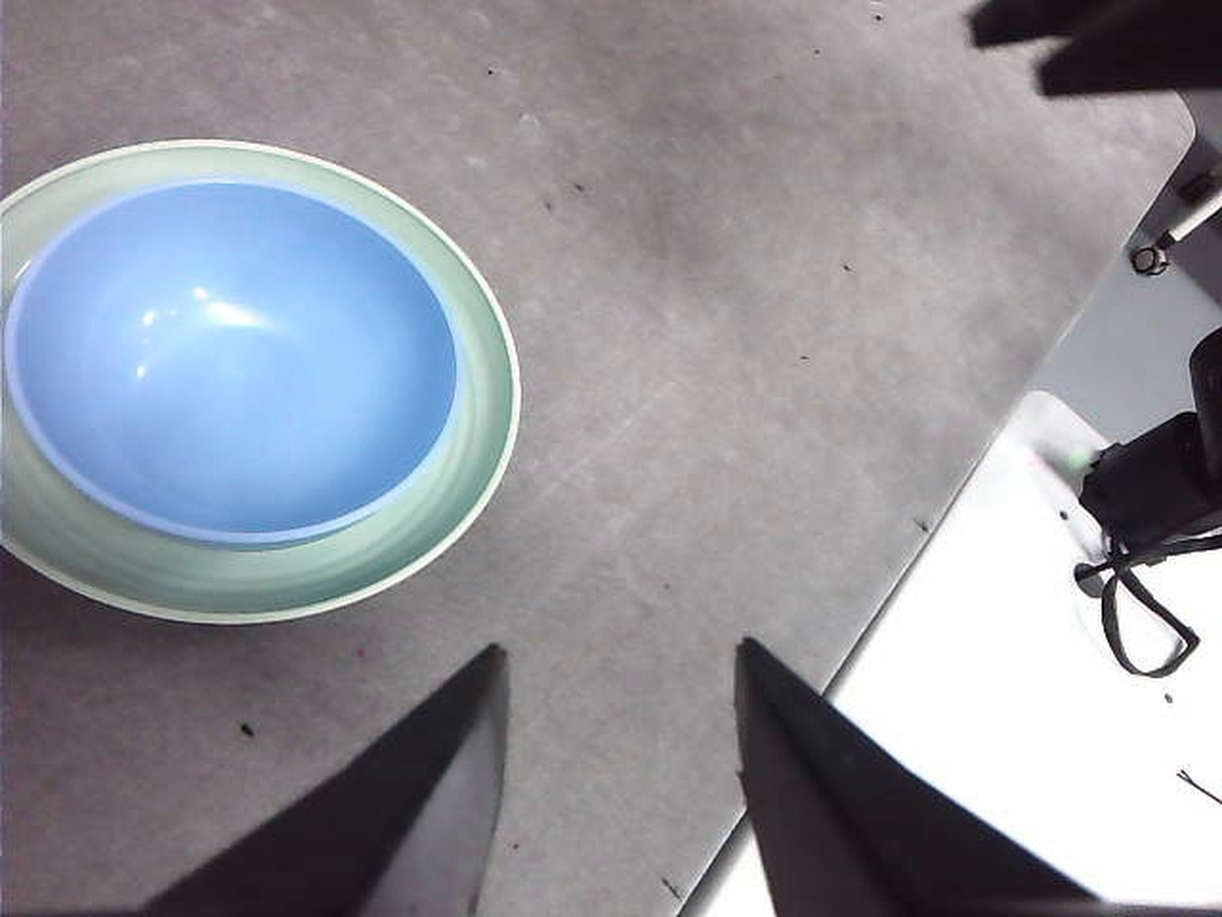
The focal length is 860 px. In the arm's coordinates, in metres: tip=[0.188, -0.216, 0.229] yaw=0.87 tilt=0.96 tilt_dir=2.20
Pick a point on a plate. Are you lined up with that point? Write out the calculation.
Plate: pixel (478, 409)
Spot straight below the gripper: (426, 862)
Error right in the picture ≈ -0.004 m
Error up in the picture ≈ 0.159 m
Picture right, in the arm's axes = (cos(yaw), sin(yaw)) = (cos(0.87), sin(0.87)) = (0.645, 0.764)
Picture up, in the arm's axes = (-sin(yaw), cos(yaw)) = (-0.764, 0.645)
Move = error right × picture right + error up × picture up = -0.004 × (0.645, 0.764) + 0.159 × (-0.764, 0.645) = (-0.124, 0.099) m
New position = tip + move = (0.188, -0.216) + (-0.124, 0.099) = (0.064, -0.117) m
Length of the move = √((-0.124)² + 0.099²) = 0.159 m
Lined up (within 0.02 m)? 0.159 ≥ 0.02, so no
